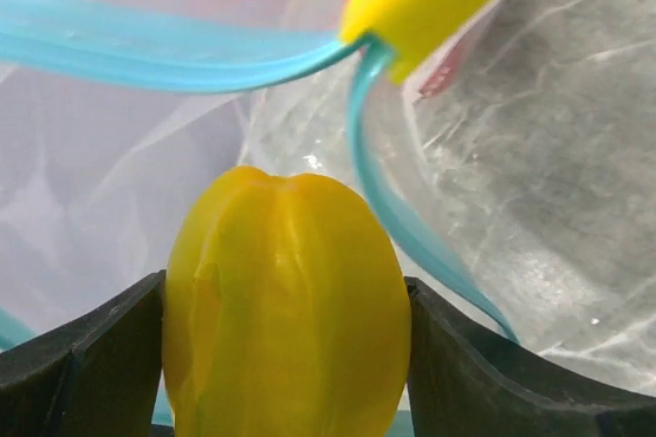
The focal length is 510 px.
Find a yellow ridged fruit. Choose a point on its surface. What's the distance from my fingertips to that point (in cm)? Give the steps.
Where the fingertips would meet: at (286, 285), depth ≈ 14.9 cm
Yellow ridged fruit: at (285, 330), depth ≈ 10.4 cm
Ahead = object depth − fingertip depth = 10.4 − 14.9 = -4.5 cm
Right of the fingertips ≈ 0.2 cm
Down from the fingertips ≈ 0.3 cm
Total distance = √(ahead² + right² + down²) = √((-4.5)² + 0.2² + 0.3²) = 4.5 cm
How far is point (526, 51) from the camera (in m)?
0.249
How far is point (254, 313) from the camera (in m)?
0.105
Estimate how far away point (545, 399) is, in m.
0.063
